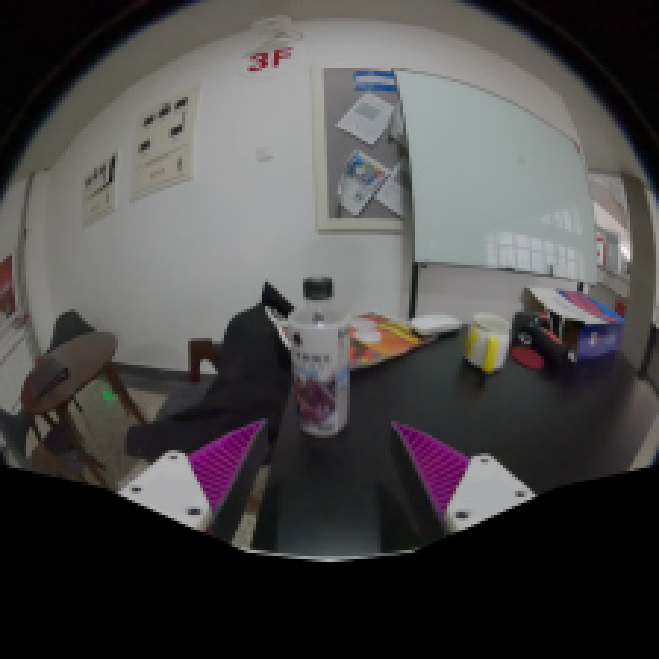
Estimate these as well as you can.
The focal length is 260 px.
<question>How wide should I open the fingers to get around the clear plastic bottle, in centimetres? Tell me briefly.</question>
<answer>Around 5.7 centimetres, I'd say.</answer>
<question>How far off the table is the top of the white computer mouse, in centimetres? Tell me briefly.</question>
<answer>Its top is 3.2 centimetres up.</answer>
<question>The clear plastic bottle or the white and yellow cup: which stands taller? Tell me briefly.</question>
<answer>The clear plastic bottle is taller.</answer>
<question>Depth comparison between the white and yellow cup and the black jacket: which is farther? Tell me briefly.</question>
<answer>The black jacket, I'd say.</answer>
